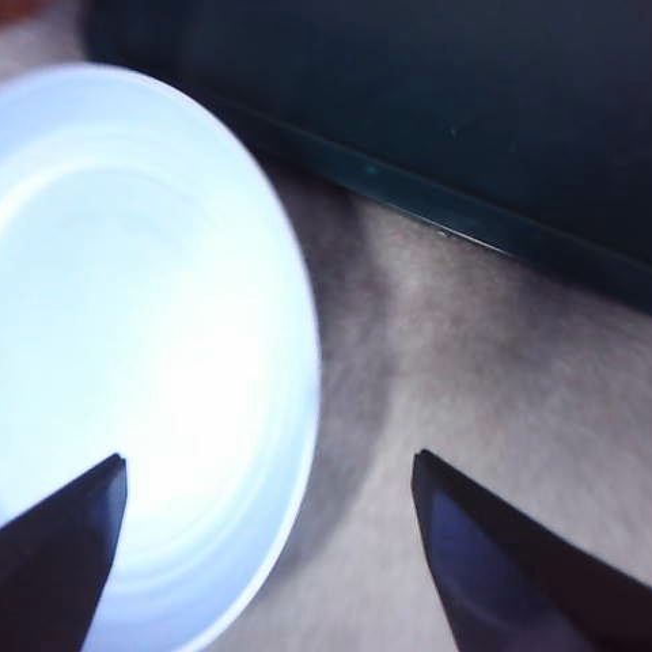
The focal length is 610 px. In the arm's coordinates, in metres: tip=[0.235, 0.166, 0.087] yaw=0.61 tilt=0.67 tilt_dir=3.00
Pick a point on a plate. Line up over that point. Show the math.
Plate: pixel (90, 292)
Going straight down, the gripper lands at: (380, 439)
Offset right in the picture ≈ -0.105 m
Offset up in the picture ≈ 0.047 m
Picture right, in the arm's axes = (cos(yaw), sin(yaw)) = (cos(0.61), sin(0.61)) = (0.820, 0.573)
Picture up, in the arm's axes = (-sin(yaw), cos(yaw)) = (-0.573, 0.820)
Move = offset right × picture right + offset up × picture up = -0.105 × (0.820, 0.573) + 0.047 × (-0.573, 0.820) = (-0.113, -0.022) m
Goal = tip + move = (0.235, 0.166) + (-0.113, -0.022) = (0.122, 0.144) m
Distance to move = √((-0.113)² + (-0.022)²) = 0.115 m
Lined up before the move (within 0.02 m)? 0.115 ≥ 0.02, so no
